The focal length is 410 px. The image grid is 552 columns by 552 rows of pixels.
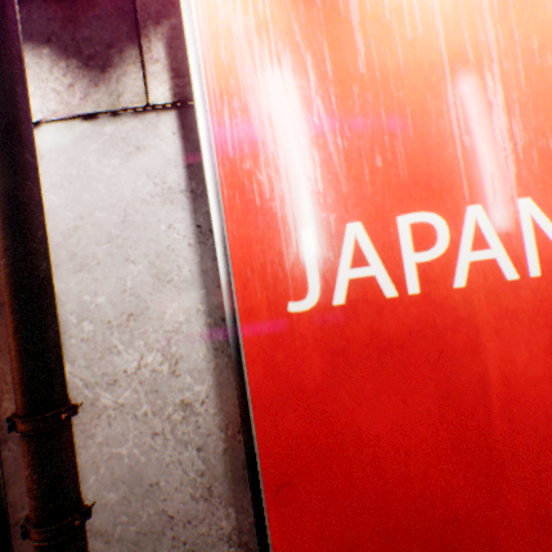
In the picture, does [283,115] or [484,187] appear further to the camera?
[484,187]

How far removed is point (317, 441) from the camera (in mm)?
2593

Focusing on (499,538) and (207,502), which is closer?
(499,538)

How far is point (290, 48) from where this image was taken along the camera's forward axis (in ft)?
7.79

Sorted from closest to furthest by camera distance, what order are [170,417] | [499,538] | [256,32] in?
[256,32] < [499,538] < [170,417]

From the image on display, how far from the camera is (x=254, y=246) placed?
2452mm

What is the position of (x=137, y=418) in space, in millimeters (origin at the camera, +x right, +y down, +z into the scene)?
(-1061, 1062, 3134)

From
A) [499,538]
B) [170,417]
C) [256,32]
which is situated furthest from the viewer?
[170,417]

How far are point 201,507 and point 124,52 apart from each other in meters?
3.47

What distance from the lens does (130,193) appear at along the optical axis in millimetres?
2976

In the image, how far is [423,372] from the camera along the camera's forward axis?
2630mm

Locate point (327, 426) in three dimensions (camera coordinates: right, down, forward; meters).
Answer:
(0.28, 0.87, 2.59)

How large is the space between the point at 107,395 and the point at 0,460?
80cm

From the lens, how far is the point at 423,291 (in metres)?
2.59

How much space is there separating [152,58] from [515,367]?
3171mm

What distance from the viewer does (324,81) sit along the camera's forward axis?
242cm

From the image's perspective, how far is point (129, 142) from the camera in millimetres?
2935

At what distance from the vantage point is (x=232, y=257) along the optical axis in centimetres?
244

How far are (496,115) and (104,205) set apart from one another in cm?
268

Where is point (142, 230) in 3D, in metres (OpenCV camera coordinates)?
(-1.03, -0.35, 3.02)

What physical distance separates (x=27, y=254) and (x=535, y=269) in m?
2.75

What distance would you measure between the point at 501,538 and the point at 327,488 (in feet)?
3.43
